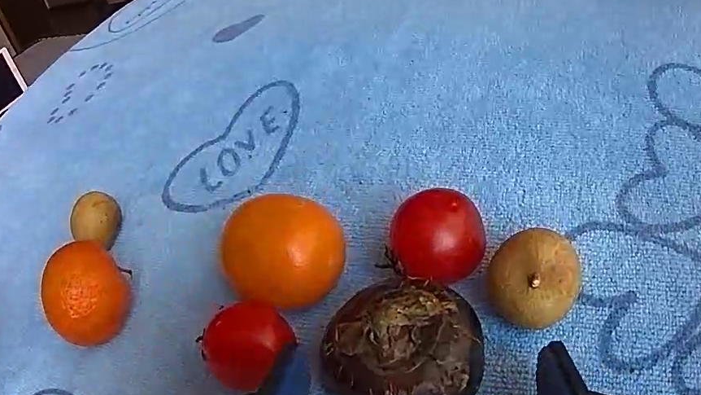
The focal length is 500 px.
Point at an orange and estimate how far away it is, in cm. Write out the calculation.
Location: (282, 243)
Edge pixels: (282, 194), (282, 308)
Span in the image = 308 − 194 = 114 px
Physical span ≈ 3.5 cm
Depth = focal length × physical span / span in the image = 500 × 3.5 / 114 = 15.4 cm
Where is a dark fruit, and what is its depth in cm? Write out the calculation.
Location: (404, 346)
Edge pixels: (323, 339), (483, 361)
Span in the image = √((483 − 323)² + (361 − 339)²) = 162 px
Physical span ≈ 4.2 cm
Depth = focal length × physical span / span in the image = 500 × 4.2 / 162 = 13.0 cm
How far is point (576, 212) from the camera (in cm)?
16.2
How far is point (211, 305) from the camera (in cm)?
16.7
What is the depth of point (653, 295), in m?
0.137
